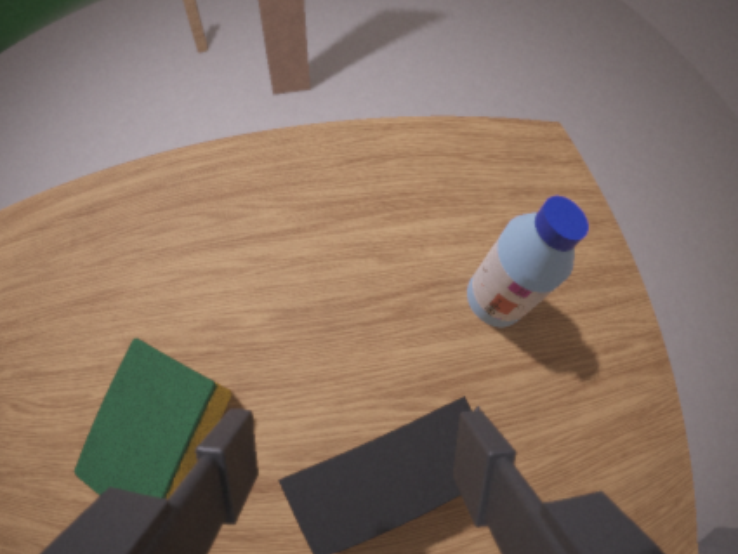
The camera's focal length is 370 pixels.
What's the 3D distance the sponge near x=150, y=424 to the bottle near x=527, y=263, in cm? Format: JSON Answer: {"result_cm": 25.2}
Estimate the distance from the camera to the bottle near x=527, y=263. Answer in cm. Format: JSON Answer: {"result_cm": 20.5}
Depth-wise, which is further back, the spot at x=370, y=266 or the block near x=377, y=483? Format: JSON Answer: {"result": "spot at x=370, y=266"}
